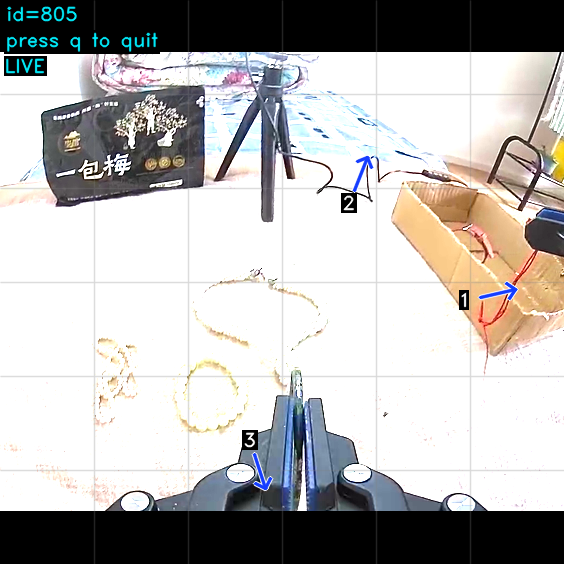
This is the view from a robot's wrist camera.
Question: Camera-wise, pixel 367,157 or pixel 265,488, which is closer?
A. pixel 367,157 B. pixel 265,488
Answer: B.

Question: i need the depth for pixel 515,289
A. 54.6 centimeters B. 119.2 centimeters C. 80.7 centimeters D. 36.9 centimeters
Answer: D.

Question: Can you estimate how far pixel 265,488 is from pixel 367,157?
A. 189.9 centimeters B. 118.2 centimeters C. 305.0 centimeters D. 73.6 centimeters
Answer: D.

